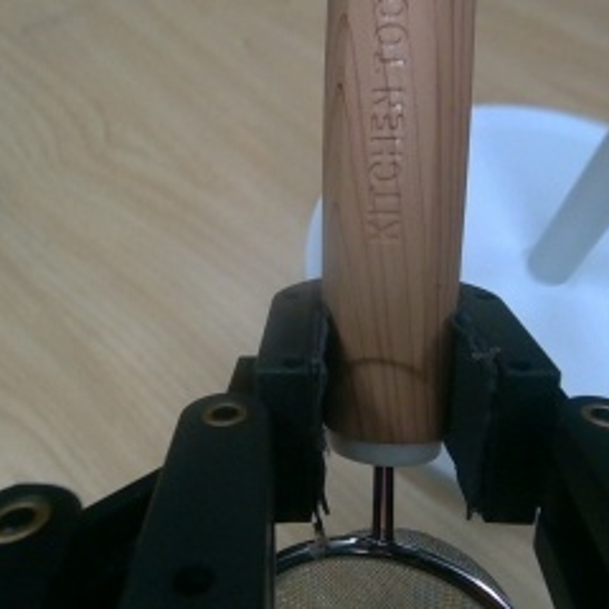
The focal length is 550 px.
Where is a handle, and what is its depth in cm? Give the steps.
Pixel: (399, 41)
Opposite edges: (326, 230), (461, 234)
Span in the image = sqrt((461 - 326)**2 + (234 - 230)**2) = 135 px
True span ~ 2.2 cm
Distance = focal length * true span / span in the image = 550 * 2.2 / 135 = 9.0 cm
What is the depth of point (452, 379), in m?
0.09
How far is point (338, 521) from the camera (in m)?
0.19
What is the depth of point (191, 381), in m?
0.21
